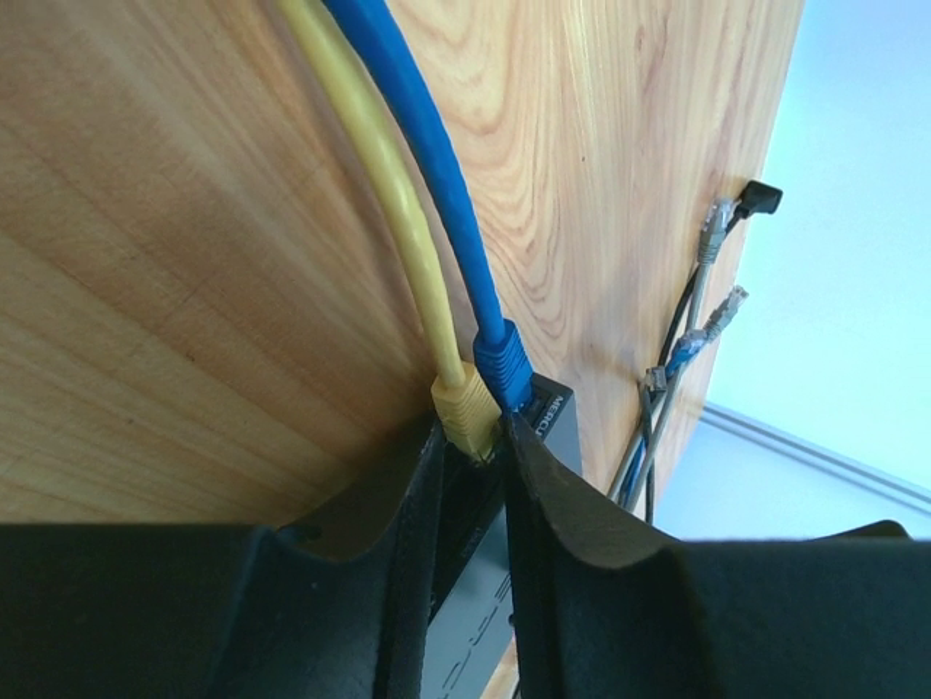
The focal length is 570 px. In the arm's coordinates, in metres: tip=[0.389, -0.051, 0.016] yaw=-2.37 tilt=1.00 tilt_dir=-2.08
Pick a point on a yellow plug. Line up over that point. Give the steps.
Yellow plug: pixel (467, 408)
Going straight down, the gripper lands at: (471, 431)
Gap right in the image ≈ -0.008 m
Gap up in the image ≈ 0.016 m
Image right, in the arm's axes = (cos(yaw), sin(yaw)) = (cos(-2.37), sin(-2.37)) = (-0.717, -0.697)
Image up, in the arm's axes = (-sin(yaw), cos(yaw)) = (0.697, -0.717)
Move = gap right × image right + gap up × image up = -0.008 × (-0.717, -0.697) + 0.016 × (0.697, -0.717) = (0.017, -0.006) m
Goal = tip + move = (0.389, -0.051) + (0.017, -0.006) = (0.406, -0.057) m
Distance to move = √(0.017² + (-0.006)²) = 0.018 m
Lined up to begin with (within 0.02 m)? 0.018 < 0.02, so yes
